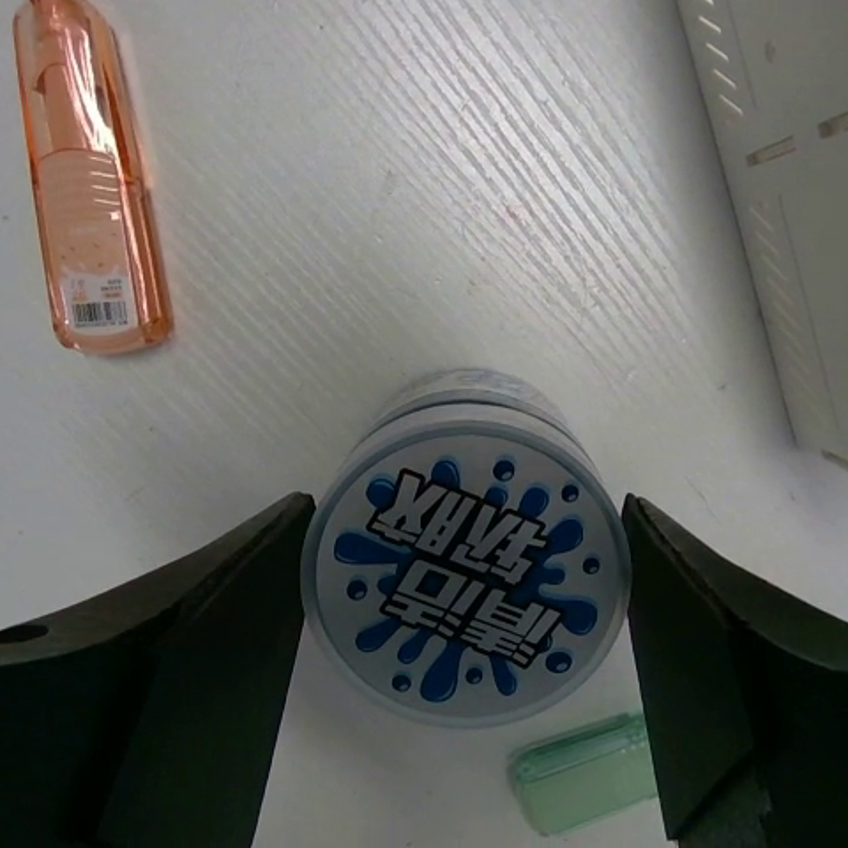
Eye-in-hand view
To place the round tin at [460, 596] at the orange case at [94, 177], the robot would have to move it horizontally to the left in the image.
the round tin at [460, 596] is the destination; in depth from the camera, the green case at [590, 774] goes closer
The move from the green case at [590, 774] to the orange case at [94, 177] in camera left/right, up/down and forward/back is 127 mm to the left, 167 mm up and 45 mm back.
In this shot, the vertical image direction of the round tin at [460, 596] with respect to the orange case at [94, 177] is down.
